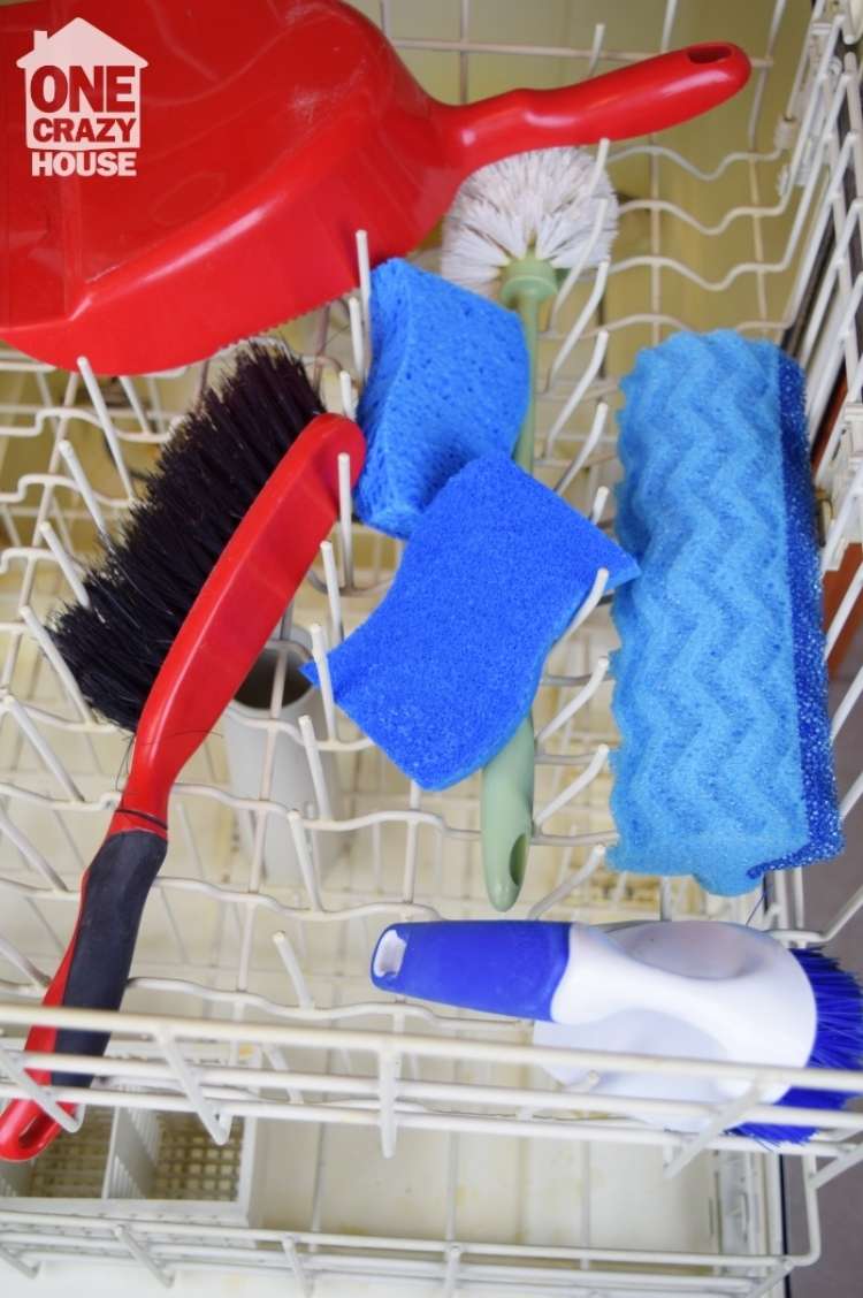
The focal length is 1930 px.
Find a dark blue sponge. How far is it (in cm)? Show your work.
Pixel: (470, 621)
Edges: (387, 754), (548, 489)
Span in the image = √((548 − 387)² + (754 − 489)²) = 310 px
Physical span ≈ 10.1 cm
Depth = focal length × physical span / span in the image = 1930 × 10.1 / 310 = 62.9 cm
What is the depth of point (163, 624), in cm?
66.9
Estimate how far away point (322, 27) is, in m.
0.703
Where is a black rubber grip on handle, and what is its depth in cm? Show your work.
Pixel: (107, 936)
Edges: (68, 1084), (135, 830)
Span in the image = √((135 − 68)² + (1084 − 830)²) = 263 px
Physical span ≈ 7.9 cm
Depth = focal length × physical span / span in the image = 1930 × 7.9 / 263 = 58.0 cm
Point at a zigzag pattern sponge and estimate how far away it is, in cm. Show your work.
Pixel: (720, 619)
Edges: (712, 335), (728, 892)
Span in the image = √((728 − 712)² + (892 − 335)²) = 557 px
Physical span ≈ 18.3 cm
Depth = focal length × physical span / span in the image = 1930 × 18.3 / 557 = 63.4 cm
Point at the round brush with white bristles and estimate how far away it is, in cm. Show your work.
Pixel: (524, 272)
Edges: (503, 905), (534, 152)
Span in the image = √((534 − 503)² + (905 − 152)²) = 754 px
Physical span ≈ 28.7 cm
Depth = focal length × physical span / span in the image = 1930 × 28.7 / 754 = 73.5 cm
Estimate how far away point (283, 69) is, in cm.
70.2
